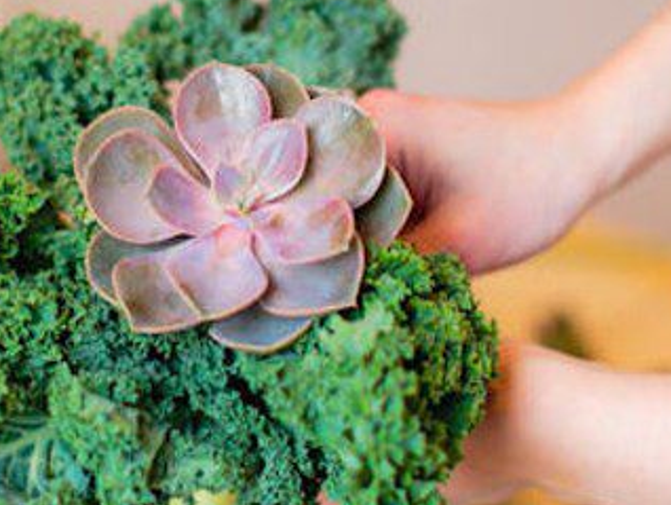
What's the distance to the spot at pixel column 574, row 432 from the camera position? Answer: The camera is 109 cm from the spot at pixel column 574, row 432.
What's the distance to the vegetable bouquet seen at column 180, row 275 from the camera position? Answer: The camera is 107 cm from the vegetable bouquet seen at column 180, row 275.
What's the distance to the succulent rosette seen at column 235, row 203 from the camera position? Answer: The camera is 108 cm from the succulent rosette seen at column 235, row 203.
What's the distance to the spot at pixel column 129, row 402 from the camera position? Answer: The camera is 107 cm from the spot at pixel column 129, row 402.
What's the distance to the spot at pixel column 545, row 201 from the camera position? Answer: The camera is 127 cm from the spot at pixel column 545, row 201.
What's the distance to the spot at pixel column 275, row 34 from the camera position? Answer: The camera is 124 cm from the spot at pixel column 275, row 34.
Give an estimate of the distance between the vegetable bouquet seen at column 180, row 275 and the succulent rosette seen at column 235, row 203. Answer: Close to 4 cm.
